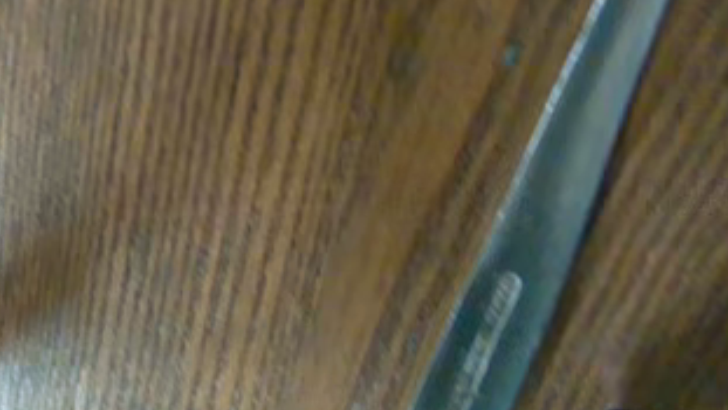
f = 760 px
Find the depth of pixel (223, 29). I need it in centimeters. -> Pixel (223, 29) sits about 8.6 cm away.
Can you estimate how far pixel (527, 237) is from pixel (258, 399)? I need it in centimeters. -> Around 4.3 cm, point to point.
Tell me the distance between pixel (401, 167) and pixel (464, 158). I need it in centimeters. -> Roughly 0.8 cm in a straight line.
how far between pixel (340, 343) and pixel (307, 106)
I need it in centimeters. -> Around 3.3 cm, point to point.
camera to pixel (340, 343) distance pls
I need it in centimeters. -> I'd estimate 10.3 cm.
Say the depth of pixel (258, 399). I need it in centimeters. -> The camera is 10.6 cm from pixel (258, 399).
